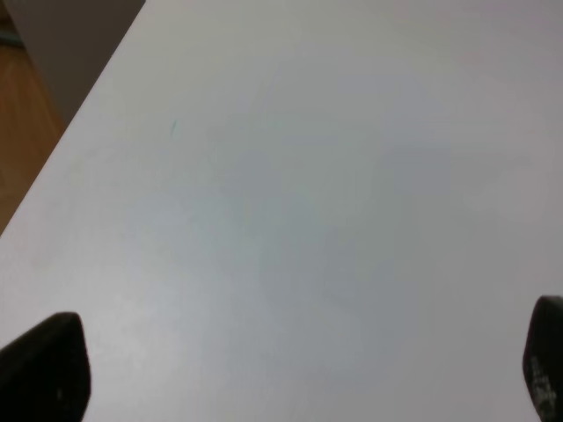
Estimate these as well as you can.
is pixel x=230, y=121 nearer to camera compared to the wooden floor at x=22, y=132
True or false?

true

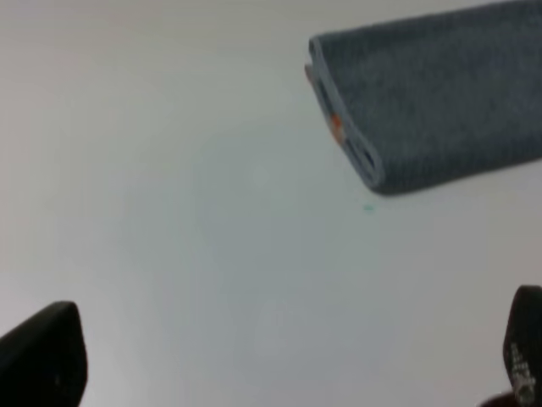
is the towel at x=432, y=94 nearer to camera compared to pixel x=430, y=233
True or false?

false

